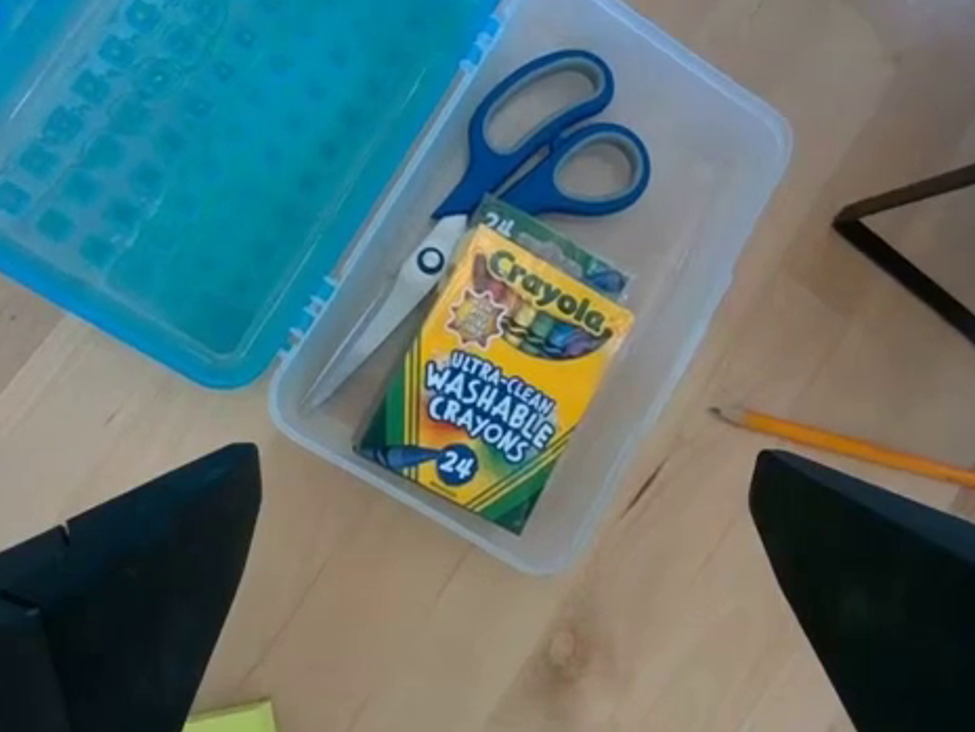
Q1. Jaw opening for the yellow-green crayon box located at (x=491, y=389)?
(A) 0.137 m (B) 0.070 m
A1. (B) 0.070 m

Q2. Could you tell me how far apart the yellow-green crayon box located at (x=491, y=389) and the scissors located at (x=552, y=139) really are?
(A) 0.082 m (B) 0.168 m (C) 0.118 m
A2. (C) 0.118 m

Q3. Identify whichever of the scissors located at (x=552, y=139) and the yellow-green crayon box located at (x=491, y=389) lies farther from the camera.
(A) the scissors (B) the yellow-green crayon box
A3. (A) the scissors

